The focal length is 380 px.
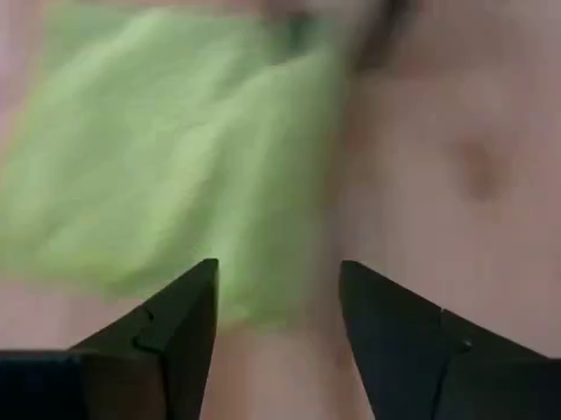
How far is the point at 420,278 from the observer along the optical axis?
0.161 meters

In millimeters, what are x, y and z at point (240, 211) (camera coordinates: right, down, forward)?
(-18, 1, 162)

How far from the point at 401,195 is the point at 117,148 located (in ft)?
0.430

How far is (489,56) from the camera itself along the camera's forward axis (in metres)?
0.195

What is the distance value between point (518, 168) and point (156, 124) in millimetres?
167

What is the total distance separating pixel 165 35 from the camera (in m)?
0.188

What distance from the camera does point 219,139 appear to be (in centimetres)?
17.1

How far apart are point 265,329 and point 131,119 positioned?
115mm

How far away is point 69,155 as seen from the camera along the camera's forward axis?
170mm

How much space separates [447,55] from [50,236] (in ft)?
0.683

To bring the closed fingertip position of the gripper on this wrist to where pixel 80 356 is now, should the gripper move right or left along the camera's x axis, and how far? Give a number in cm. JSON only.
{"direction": "left", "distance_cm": 2.0}

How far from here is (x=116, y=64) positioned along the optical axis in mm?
183

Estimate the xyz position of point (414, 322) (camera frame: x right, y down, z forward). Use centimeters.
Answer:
(2.5, 2.1, 7.2)

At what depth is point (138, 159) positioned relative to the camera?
0.556ft

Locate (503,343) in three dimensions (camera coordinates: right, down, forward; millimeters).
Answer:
(37, 22, 65)

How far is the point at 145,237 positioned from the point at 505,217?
0.155m

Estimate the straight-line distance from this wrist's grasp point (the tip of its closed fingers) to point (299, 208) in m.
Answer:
0.060

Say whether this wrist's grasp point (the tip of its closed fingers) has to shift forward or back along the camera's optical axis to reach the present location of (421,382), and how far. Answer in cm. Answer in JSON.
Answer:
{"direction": "back", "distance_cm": 4.1}

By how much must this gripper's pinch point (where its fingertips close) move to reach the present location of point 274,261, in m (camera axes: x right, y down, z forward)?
(-0.005, 0.001, 0.048)

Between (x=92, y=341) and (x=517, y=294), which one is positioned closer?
(x=92, y=341)

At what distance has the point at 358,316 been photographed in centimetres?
9.4

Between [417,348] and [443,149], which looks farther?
[443,149]

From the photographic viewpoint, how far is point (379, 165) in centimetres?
17.6

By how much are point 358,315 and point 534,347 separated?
0.104 meters

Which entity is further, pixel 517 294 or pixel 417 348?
pixel 517 294
